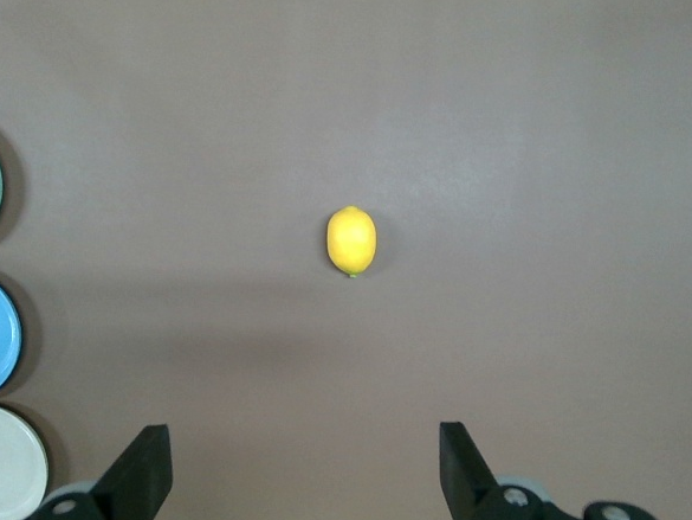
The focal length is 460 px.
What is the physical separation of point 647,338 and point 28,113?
0.896 meters

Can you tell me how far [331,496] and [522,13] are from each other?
2.315 feet

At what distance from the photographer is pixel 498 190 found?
61.3 cm

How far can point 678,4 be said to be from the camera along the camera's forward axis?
58.7 centimetres

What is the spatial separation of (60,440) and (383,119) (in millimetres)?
644

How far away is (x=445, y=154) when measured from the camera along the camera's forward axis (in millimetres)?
608

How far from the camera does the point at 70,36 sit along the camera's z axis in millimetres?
593

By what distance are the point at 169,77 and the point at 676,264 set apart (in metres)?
0.723

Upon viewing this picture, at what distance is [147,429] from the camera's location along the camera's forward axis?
0.143 metres

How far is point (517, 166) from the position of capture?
61.0 cm

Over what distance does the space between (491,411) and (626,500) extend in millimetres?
236

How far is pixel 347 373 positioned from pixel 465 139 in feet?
1.165

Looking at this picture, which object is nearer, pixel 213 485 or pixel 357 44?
pixel 357 44

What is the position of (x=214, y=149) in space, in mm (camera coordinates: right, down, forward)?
(-176, -147, 608)

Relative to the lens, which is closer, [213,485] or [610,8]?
[610,8]

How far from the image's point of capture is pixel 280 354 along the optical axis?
63.6 centimetres

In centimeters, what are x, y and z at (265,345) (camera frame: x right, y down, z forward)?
(-11.2, 11.8, 63.4)

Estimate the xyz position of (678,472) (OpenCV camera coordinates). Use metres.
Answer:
(0.470, 0.300, 0.650)

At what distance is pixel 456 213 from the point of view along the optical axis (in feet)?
2.023

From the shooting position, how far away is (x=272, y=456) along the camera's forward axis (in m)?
0.649
